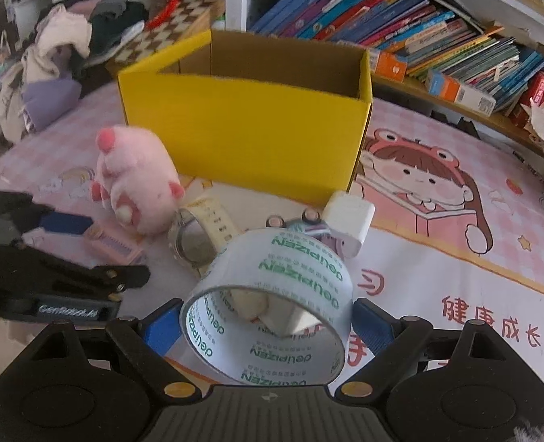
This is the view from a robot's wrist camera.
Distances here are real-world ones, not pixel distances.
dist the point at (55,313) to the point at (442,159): 47.3 centimetres.
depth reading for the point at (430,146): 41.0 centimetres.
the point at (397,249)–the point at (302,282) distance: 19.0 centimetres.
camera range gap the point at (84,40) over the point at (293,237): 30.3 centimetres.
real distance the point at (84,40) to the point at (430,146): 66.5 centimetres.
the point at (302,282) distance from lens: 10.9 centimetres.
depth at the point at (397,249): 26.6 centimetres.
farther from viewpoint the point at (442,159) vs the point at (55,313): The point at (442,159).
